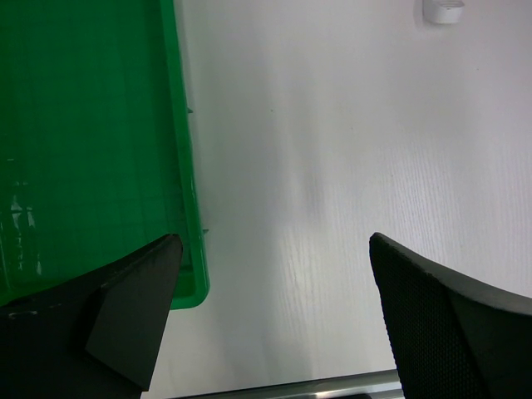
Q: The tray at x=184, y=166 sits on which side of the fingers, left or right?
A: left
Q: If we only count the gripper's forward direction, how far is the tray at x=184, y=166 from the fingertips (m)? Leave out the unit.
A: 0.135
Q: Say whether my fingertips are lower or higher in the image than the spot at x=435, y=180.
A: lower
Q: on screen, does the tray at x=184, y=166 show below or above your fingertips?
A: above
